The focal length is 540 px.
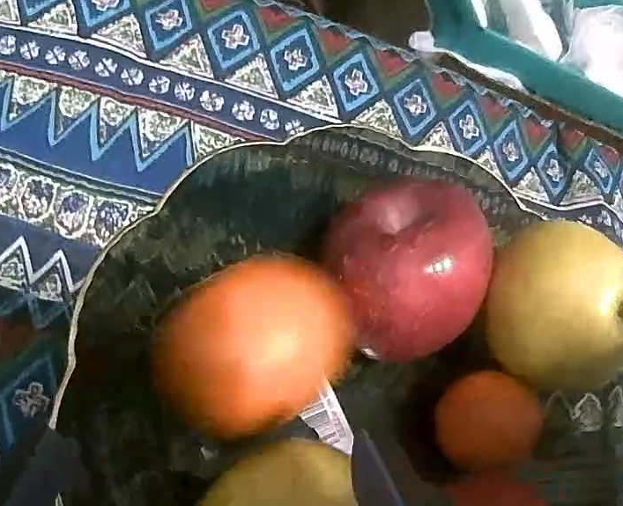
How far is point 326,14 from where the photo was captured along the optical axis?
0.661 metres

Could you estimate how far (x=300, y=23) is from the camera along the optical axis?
0.954 ft

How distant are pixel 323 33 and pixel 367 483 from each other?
0.257 metres

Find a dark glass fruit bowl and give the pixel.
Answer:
(117, 268)

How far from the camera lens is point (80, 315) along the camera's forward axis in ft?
0.509

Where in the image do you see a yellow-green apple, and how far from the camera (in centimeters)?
(562, 304), 18.6 centimeters

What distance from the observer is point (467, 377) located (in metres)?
0.214

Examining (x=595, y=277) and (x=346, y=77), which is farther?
(x=346, y=77)

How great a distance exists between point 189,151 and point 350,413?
14.1 centimetres

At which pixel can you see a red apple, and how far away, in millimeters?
(409, 268), 191 millimeters

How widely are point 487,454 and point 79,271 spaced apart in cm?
18.2

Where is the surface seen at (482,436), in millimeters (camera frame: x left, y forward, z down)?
(-69, 196, 69)

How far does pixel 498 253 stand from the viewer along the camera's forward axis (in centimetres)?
21.6

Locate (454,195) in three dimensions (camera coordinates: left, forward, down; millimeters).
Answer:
(-59, 216, -23)

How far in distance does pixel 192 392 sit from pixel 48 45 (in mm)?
197

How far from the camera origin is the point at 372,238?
7.89 inches

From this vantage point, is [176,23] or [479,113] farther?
[479,113]

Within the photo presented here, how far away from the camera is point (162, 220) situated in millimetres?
193

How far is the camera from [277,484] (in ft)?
0.499

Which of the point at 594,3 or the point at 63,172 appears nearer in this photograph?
the point at 63,172
